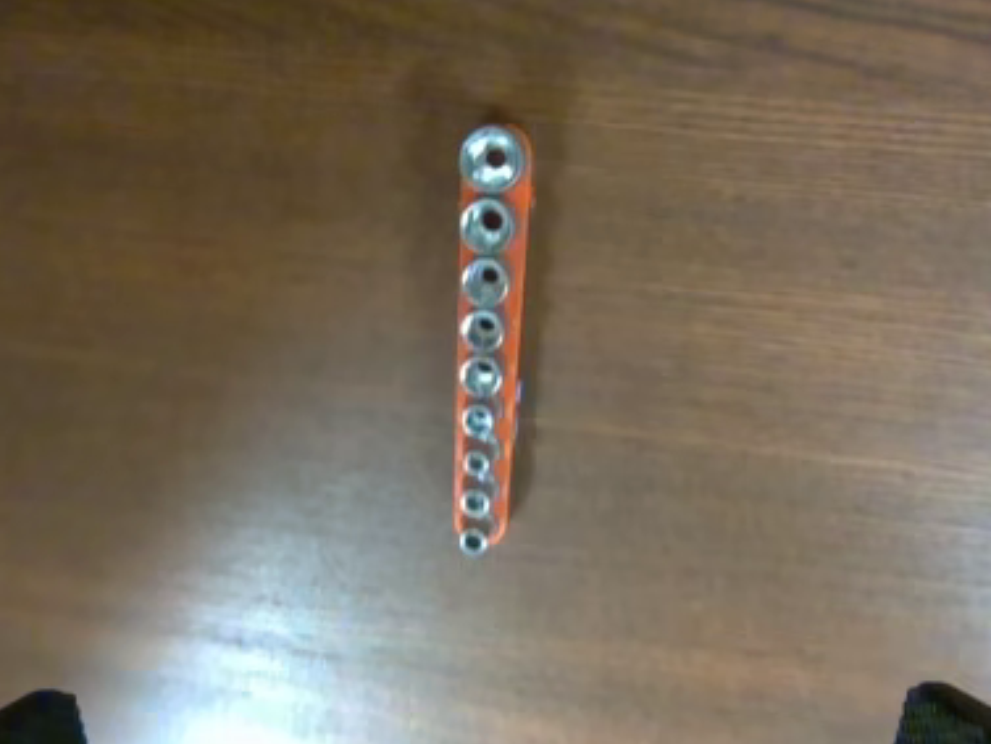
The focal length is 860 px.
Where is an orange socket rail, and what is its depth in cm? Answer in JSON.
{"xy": [498, 156], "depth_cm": 21.7}
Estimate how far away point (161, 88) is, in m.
0.238
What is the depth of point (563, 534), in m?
0.267
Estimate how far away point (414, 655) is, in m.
0.294
